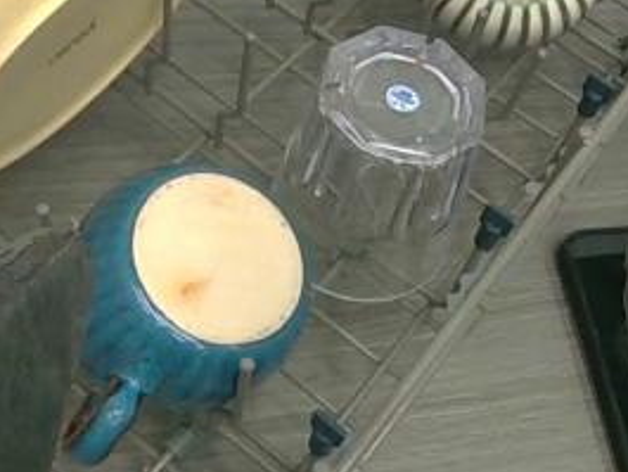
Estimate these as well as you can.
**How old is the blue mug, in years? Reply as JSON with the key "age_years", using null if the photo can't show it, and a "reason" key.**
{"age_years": null, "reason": "The mug's age can't be told from a photo."}

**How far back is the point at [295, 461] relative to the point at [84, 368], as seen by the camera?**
Close to 82 mm.

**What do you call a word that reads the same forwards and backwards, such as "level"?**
A palindrome

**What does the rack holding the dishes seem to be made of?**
Metal wire, possibly coated

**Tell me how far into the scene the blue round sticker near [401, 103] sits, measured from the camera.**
343 mm, roughly.

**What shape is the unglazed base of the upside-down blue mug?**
Round

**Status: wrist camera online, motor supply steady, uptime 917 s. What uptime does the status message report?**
The reported uptime is 917 s.

